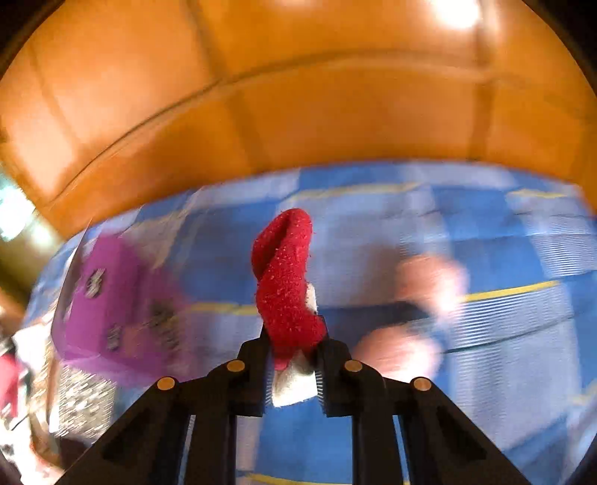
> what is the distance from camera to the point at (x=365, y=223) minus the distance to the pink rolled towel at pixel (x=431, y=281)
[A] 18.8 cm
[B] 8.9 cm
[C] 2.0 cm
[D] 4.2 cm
B
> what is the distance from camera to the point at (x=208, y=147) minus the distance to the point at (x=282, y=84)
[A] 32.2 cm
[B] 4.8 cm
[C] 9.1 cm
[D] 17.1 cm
C
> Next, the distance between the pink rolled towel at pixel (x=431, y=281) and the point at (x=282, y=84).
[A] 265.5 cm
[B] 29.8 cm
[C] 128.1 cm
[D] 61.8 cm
B
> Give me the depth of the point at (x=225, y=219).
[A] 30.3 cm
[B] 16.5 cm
A
